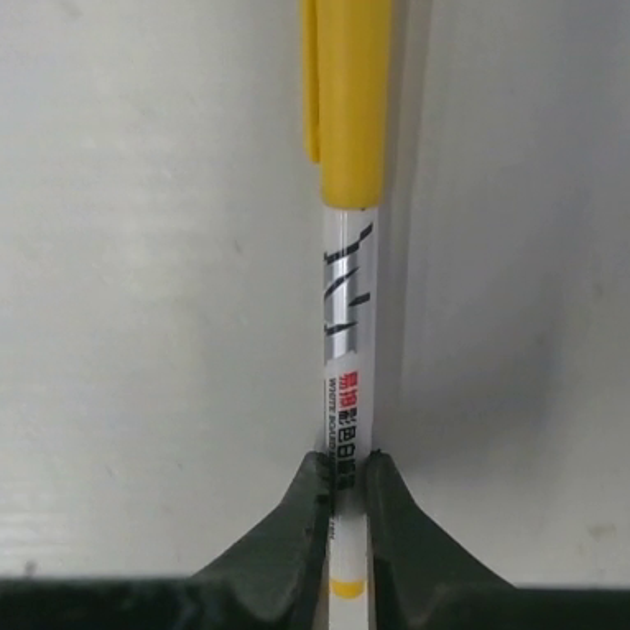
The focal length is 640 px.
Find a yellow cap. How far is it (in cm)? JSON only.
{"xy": [346, 22], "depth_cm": 9.2}
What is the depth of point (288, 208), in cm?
12.0
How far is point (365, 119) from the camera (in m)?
0.10
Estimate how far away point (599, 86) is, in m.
0.11
